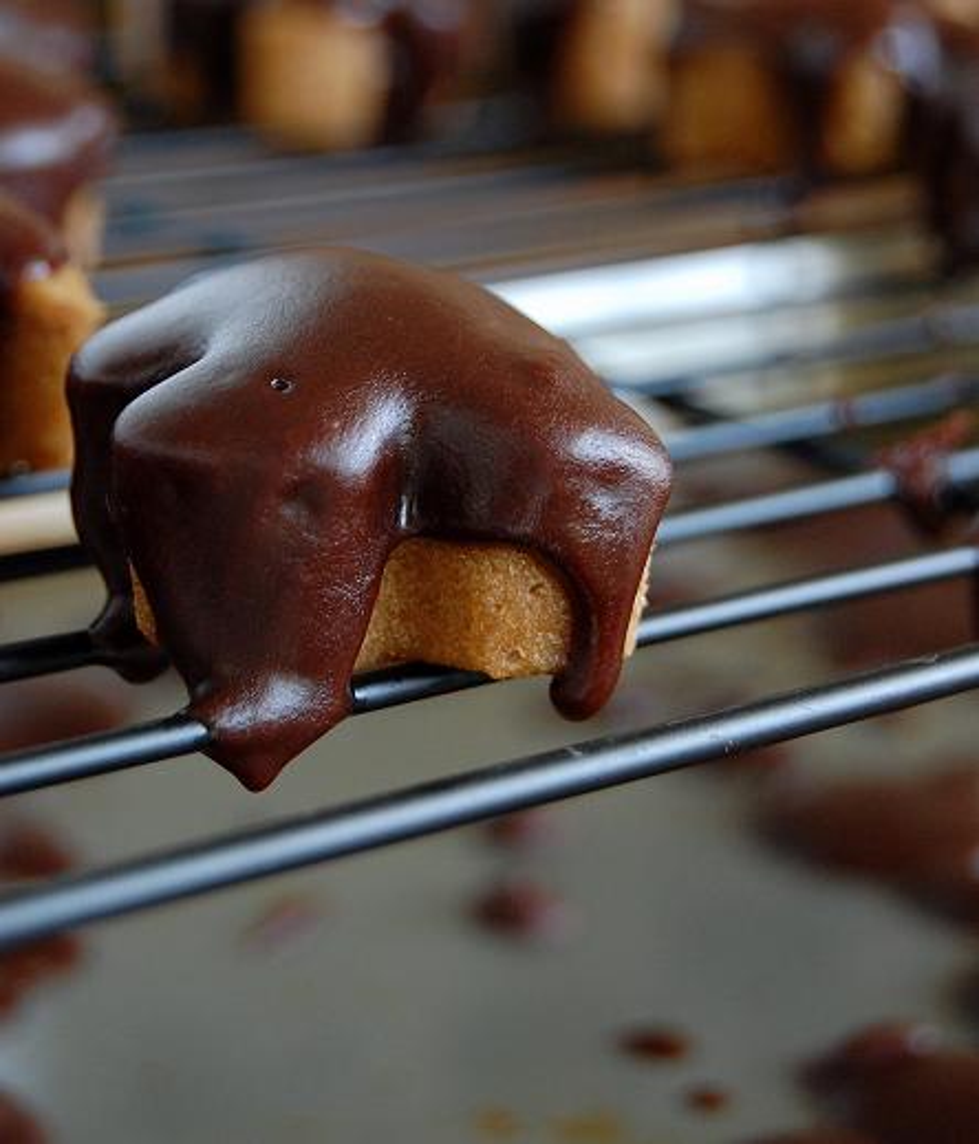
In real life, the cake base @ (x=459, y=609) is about 3.7 cm long.
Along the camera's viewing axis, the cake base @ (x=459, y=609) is 20.5 cm out.
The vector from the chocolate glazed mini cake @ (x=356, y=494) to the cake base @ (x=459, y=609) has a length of 1.4 cm.
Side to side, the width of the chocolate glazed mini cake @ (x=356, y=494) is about 4.1 cm.
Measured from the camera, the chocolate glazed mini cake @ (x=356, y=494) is 19.6 cm away.
